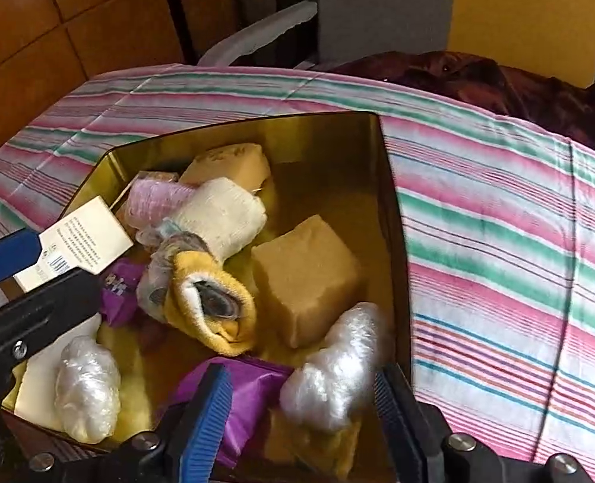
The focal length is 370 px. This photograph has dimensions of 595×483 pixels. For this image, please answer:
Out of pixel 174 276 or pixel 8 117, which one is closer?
pixel 174 276

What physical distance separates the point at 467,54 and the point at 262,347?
0.618 metres

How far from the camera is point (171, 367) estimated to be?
22.7cm

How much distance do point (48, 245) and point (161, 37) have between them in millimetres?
1110

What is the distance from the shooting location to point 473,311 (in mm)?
222

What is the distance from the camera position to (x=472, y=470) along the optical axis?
0.197 ft

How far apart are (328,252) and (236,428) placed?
0.384 feet

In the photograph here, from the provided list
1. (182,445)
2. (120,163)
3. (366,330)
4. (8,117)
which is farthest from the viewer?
(8,117)

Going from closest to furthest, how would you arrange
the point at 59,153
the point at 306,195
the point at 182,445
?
1. the point at 182,445
2. the point at 306,195
3. the point at 59,153

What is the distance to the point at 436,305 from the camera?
0.752ft

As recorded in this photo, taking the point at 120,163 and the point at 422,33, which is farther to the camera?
the point at 422,33

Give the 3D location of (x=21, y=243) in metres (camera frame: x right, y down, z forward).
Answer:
(-0.130, -0.002, 0.137)

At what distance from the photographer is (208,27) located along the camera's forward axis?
3.817ft

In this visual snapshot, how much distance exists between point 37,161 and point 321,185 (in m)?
0.504

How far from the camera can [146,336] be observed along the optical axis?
245mm

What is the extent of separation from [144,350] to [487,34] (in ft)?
3.081

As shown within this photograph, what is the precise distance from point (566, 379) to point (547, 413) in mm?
30

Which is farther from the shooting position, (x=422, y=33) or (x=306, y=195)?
(x=422, y=33)

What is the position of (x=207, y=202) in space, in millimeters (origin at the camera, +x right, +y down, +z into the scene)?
(-63, -28, 250)

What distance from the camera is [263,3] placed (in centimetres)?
125.2

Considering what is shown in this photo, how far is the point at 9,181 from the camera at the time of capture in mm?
481

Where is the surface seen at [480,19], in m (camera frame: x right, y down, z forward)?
(0.436, -0.549, 0.686)

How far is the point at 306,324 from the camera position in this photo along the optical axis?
0.202m
